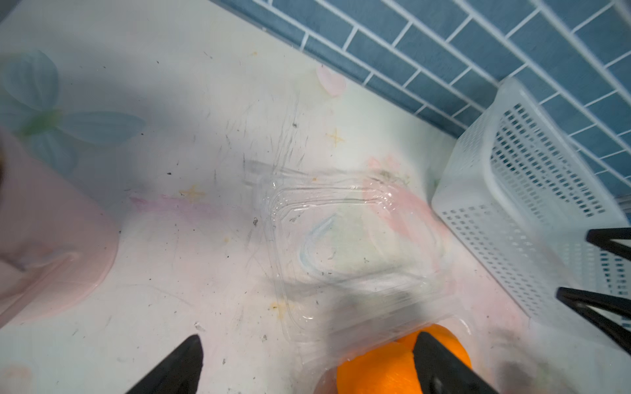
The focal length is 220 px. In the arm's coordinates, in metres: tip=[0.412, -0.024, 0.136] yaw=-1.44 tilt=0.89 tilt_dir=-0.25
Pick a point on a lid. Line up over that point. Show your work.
Lid: at (344, 238)
Going straight down, the gripper lands at: (251, 312)
Offset right in the image ≈ 0.107 m
Offset up in the image ≈ 0.074 m
Image right, in the arm's axes = (cos(yaw), sin(yaw)) = (cos(-1.44), sin(-1.44)) = (0.130, -0.991)
Image up, in the arm's axes = (-sin(yaw), cos(yaw)) = (0.991, 0.130)
Move = offset right × image right + offset up × image up = 0.107 × (0.130, -0.991) + 0.074 × (0.991, 0.130) = (0.087, -0.096) m
New position = tip + move = (0.412, -0.024) + (0.087, -0.096) = (0.499, -0.120) m
Length of the move = √(0.087² + (-0.096)²) = 0.130 m
Lined up before the move (within 0.02 m)? 0.130 ≥ 0.02, so no
